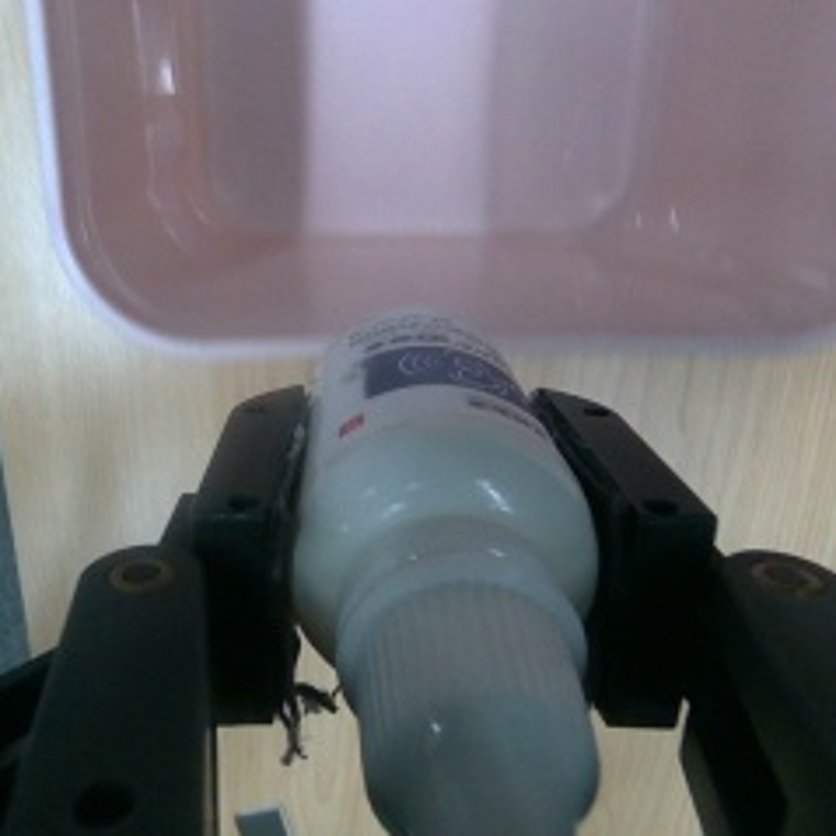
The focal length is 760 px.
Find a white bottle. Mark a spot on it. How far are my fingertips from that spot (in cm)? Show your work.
Where the fingertips would meet: pixel (401, 463), depth ≈ 11.2 cm
White bottle: pixel (442, 568), depth ≈ 6.6 cm
Ahead = object depth - fingertip depth = 6.6 - 11.2 = -4.6 cm
Right of the fingertips ≈ 0.0 cm
Down from the fingertips ≈ 0.6 cm
Distance = √(ahead² + right² + down²) = √((-4.6)² + 0.0² + 0.6²) = 4.6 cm
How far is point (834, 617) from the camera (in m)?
0.06
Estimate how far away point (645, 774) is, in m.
0.35
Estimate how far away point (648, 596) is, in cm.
7.6
